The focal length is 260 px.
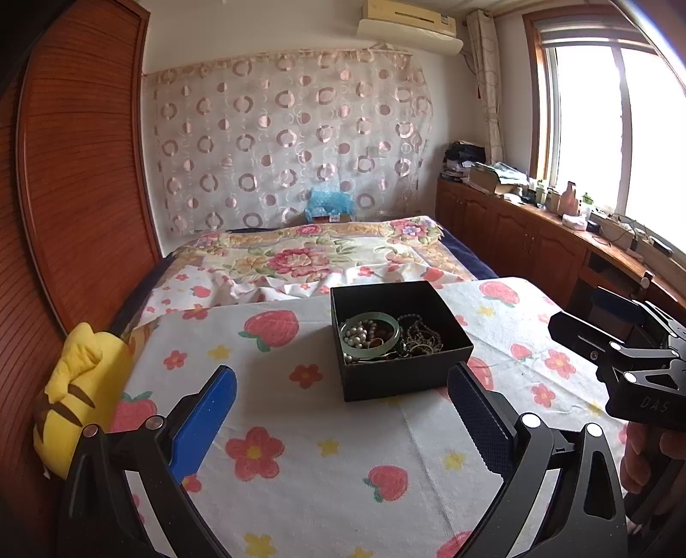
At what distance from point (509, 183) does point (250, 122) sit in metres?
1.900

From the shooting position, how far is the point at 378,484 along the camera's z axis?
0.172 m

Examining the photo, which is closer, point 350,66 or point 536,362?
point 536,362

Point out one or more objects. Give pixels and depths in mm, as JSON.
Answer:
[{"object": "bed", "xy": [463, 253], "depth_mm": 1183}, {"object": "strawberry-print cloth", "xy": [326, 451], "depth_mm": 201}, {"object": "black box", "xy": [403, 378], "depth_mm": 234}]

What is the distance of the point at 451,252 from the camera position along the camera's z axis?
1.201 meters

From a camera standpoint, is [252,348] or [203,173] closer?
[252,348]

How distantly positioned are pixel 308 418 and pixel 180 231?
2227 millimetres

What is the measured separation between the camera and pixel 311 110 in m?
1.649

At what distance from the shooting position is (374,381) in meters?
0.231

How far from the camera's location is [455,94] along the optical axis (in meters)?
1.682

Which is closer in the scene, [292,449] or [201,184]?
[292,449]

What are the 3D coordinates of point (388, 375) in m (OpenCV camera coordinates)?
(0.041, 0.076, 0.228)

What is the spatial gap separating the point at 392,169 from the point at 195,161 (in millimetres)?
1588

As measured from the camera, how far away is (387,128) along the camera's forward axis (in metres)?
1.799

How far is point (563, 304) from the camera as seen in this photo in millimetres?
1042

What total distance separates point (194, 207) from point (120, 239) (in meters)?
1.207

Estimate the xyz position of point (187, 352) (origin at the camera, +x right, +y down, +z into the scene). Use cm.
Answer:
(-20.4, 7.9, 29.7)

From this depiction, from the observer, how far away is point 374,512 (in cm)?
15.1
